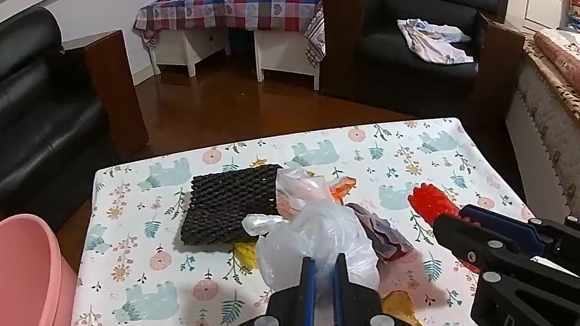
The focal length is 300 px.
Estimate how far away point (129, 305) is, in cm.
21.6
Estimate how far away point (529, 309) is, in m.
0.071
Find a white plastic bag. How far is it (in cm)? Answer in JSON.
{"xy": [325, 230], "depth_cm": 12.7}
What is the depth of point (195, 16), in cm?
145.3
